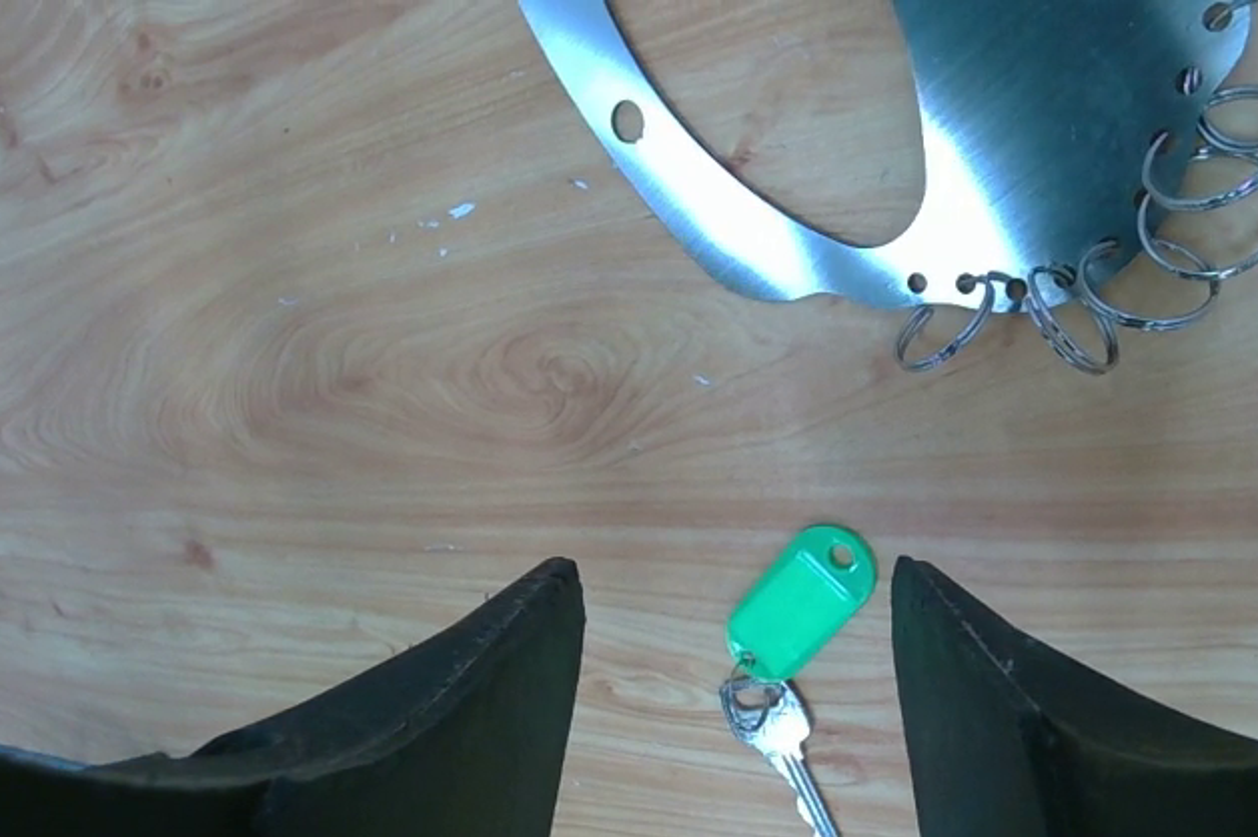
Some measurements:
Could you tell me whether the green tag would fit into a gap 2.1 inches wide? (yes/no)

yes

